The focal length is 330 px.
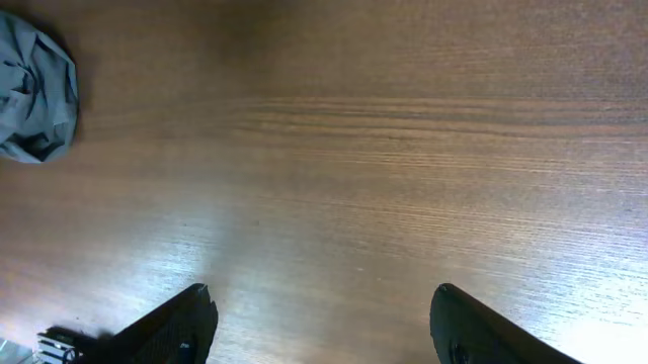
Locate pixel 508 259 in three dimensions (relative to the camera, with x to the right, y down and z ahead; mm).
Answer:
(161, 67, 279)

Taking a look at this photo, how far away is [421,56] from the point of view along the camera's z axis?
0.927ft

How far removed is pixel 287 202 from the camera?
351 millimetres

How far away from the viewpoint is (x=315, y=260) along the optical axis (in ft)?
1.14

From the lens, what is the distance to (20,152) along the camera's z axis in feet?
1.37

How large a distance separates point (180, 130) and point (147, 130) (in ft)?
0.18

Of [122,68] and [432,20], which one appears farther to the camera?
[122,68]

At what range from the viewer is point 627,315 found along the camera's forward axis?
25.4 centimetres

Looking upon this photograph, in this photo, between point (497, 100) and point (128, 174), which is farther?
point (128, 174)

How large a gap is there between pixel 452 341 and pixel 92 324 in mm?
609

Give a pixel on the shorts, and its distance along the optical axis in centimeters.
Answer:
(36, 91), 41.9 centimeters

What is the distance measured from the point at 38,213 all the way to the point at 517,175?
0.67m

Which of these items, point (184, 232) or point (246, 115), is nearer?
point (246, 115)

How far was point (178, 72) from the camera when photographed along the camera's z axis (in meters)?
0.38

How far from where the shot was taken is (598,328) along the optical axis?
0.26 m

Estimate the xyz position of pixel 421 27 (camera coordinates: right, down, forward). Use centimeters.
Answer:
(8.6, -13.1, 27.9)

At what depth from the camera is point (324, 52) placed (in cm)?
31.3

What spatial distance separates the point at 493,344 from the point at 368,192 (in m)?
0.25
